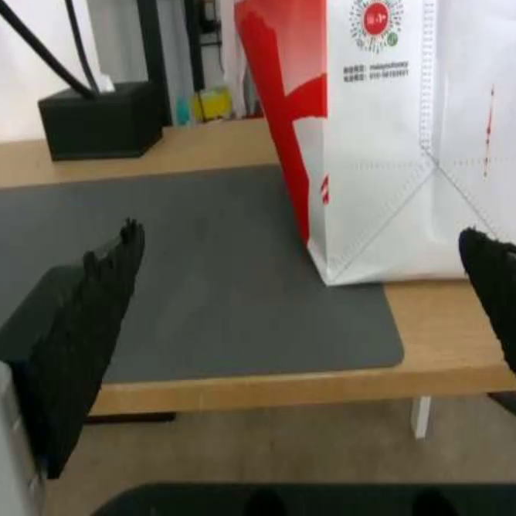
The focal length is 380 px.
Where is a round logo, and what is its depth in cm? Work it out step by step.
Pixel: (376, 17)
Endpoints: (350, 18), (402, 18)
Size in the image = 402 - 350 = 52 px
Physical size ≈ 4.4 cm
Depth = focal length · physical size / size in the image = 380 · 4.4 / 52 = 32.2 cm
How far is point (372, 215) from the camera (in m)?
0.373
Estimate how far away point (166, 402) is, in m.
0.350
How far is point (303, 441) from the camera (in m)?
1.219
